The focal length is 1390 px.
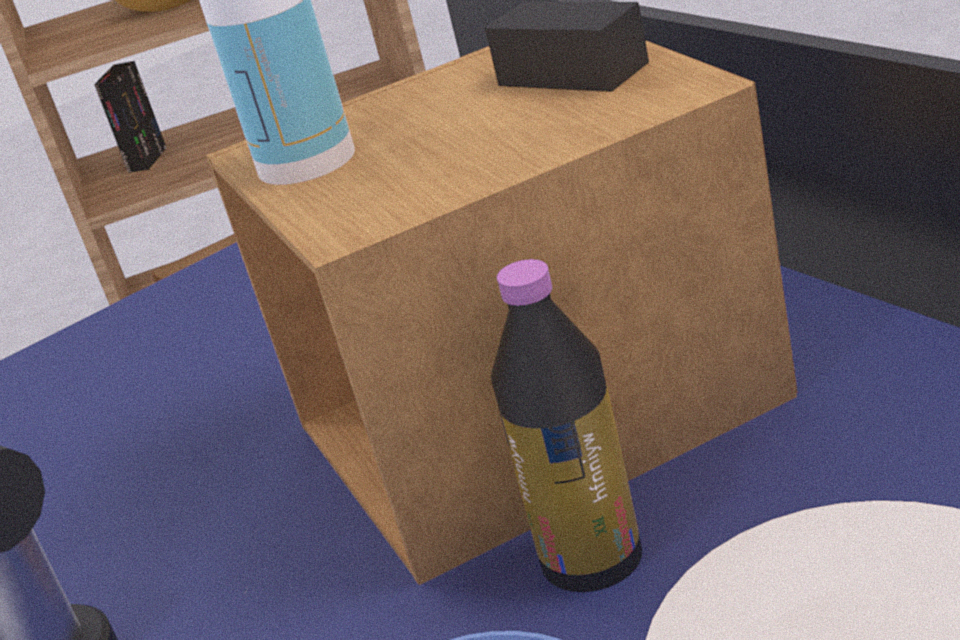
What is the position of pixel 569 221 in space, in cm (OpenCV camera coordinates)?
(5.6, -6.2, 87.4)

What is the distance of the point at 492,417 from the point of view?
904 millimetres

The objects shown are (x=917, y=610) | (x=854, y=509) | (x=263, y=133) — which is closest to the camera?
(x=917, y=610)

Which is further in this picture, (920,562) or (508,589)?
(508,589)

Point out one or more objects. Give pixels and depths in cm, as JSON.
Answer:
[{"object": "box", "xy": [568, 45], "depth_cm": 94.1}]

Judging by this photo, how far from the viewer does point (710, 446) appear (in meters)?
0.987

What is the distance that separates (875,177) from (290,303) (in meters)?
0.487

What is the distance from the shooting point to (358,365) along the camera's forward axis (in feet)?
2.779

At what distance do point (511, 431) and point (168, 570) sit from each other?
317 millimetres

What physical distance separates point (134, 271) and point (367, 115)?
2782 mm

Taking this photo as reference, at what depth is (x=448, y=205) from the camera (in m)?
0.844

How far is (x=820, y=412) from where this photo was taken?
0.992 m

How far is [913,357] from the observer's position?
102.4 cm

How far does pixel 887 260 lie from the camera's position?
1.178 metres

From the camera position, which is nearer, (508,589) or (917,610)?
(917,610)

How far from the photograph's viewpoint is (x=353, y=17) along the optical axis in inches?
204.92

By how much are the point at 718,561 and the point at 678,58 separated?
1.144 ft

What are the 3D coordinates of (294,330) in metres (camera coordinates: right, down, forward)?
(-0.145, 0.008, 1.089)
